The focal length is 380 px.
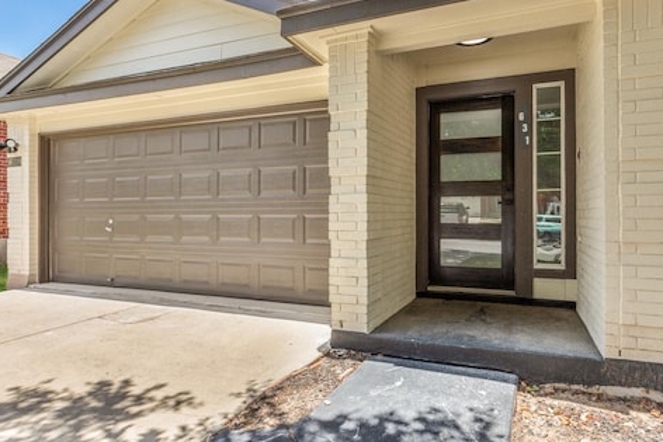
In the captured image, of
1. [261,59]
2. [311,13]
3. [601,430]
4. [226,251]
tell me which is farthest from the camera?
[226,251]

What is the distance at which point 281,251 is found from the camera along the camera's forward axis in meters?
4.74

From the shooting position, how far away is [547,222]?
12.3ft

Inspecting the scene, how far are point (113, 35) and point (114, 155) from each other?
1.70m

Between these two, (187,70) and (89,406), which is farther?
(187,70)

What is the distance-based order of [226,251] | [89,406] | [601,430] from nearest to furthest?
[601,430]
[89,406]
[226,251]

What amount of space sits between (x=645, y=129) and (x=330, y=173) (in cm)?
234

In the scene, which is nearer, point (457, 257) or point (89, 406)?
point (89, 406)

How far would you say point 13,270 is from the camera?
256 inches

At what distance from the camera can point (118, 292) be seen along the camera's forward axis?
5.79 metres

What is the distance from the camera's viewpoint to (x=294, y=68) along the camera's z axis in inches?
155

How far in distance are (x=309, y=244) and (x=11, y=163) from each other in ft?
17.1

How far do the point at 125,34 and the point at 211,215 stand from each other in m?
2.96

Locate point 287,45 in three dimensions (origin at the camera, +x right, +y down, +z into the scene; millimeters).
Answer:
(-502, -2096, 4565)

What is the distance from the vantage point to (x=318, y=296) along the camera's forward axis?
14.8 feet

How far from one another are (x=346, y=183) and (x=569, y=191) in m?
2.28

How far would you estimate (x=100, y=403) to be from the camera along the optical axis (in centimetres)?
266

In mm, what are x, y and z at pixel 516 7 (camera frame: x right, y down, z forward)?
(1413, -1631, 2713)

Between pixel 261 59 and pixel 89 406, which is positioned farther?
pixel 261 59

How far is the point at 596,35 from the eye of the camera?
257 centimetres

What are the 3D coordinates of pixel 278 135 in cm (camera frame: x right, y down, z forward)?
(-62, -106, 476)

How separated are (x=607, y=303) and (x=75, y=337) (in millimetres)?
4604

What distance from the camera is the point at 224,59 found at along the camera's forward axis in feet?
14.7
